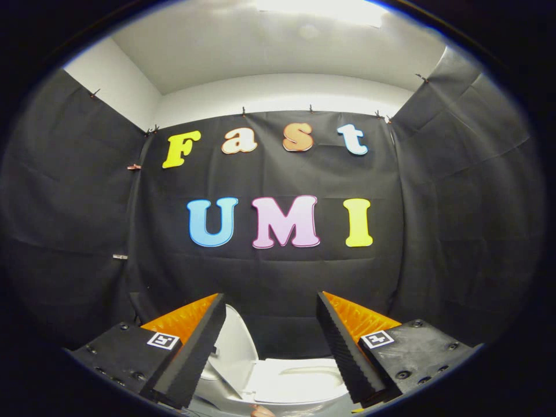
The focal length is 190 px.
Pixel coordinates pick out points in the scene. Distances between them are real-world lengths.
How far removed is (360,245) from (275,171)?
0.687 metres

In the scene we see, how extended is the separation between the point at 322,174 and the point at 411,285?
0.931 meters

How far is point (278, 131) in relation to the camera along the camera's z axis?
125.2cm

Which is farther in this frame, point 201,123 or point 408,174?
point 201,123

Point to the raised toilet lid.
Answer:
(236,347)

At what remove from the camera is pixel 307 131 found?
1.241 metres

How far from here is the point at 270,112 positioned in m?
1.351

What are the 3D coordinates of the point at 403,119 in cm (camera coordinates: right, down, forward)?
(96.5, -79.8, 106.8)

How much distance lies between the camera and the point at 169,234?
102.9 cm

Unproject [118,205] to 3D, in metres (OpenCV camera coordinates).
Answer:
(-1.122, -0.038, 0.991)

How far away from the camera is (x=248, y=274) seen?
92.6cm

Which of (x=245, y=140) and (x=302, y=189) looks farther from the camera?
(x=245, y=140)

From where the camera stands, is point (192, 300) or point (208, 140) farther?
point (208, 140)

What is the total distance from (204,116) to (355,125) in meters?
1.454

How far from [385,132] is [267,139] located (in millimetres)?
919

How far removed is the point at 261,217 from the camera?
1012 mm

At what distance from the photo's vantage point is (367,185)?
105.4cm

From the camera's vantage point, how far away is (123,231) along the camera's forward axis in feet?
3.289
